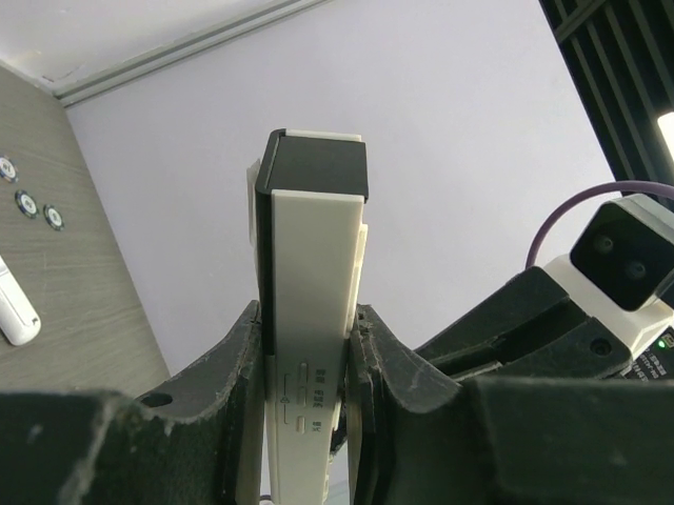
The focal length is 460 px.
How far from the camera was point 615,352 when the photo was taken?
0.189 metres

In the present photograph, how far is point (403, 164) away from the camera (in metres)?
0.881

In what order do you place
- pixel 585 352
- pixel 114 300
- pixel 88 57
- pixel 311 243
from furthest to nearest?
pixel 88 57 > pixel 114 300 > pixel 585 352 > pixel 311 243

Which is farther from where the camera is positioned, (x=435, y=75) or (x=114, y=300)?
(x=435, y=75)

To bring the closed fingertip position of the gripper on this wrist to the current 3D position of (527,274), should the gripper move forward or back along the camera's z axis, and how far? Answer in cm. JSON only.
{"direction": "forward", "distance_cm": 7.3}

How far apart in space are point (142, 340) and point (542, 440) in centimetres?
82.1

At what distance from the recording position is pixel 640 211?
0.209 metres

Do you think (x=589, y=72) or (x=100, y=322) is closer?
(x=100, y=322)

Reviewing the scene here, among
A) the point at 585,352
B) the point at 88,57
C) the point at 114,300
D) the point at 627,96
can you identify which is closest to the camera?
the point at 585,352

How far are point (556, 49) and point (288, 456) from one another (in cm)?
99.2

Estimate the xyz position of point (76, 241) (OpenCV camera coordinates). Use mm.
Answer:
(-400, -17, 681)

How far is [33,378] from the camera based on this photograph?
0.477 m

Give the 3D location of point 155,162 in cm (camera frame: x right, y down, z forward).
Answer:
(-35.0, -17.3, 86.1)

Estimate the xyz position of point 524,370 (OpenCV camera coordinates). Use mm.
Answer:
(77, 49, 190)

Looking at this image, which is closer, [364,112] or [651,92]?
[364,112]

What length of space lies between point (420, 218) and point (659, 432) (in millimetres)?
861

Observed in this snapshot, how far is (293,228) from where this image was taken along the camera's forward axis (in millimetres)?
91

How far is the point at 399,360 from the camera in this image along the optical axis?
93 mm

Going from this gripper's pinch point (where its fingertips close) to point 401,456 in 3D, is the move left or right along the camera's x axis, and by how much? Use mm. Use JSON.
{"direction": "right", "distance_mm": 17}

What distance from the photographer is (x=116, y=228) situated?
852 mm

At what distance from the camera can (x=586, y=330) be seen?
197 mm

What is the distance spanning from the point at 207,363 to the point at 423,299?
0.813m

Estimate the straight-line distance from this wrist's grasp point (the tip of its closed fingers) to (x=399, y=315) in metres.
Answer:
0.744

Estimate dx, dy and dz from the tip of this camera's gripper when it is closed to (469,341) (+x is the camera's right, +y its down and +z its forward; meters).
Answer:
(0.065, 0.020, 0.050)

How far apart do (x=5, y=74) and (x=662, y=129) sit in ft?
8.517

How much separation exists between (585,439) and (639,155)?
290.5 cm

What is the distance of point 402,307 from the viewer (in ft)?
2.871
